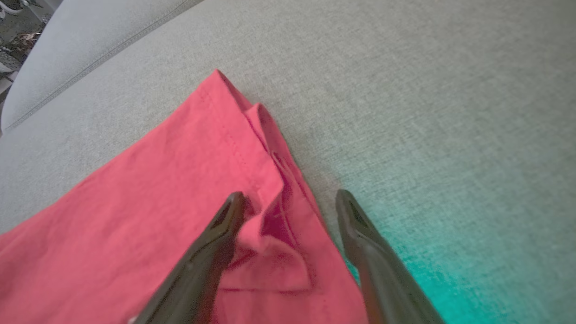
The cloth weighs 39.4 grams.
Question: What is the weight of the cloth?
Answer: The cloth weighs 39.4 grams.

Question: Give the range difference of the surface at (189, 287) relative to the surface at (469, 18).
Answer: -7.0 centimetres

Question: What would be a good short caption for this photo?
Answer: Gripper reaching for folded pinkish-red cloth

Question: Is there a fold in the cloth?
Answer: Yes, there is.

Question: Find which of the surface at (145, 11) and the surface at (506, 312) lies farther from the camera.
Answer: the surface at (145, 11)

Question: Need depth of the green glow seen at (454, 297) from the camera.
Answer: 7.5 centimetres

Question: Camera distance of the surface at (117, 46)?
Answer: 43.8 centimetres

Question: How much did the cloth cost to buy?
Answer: Can't tell from the photo.

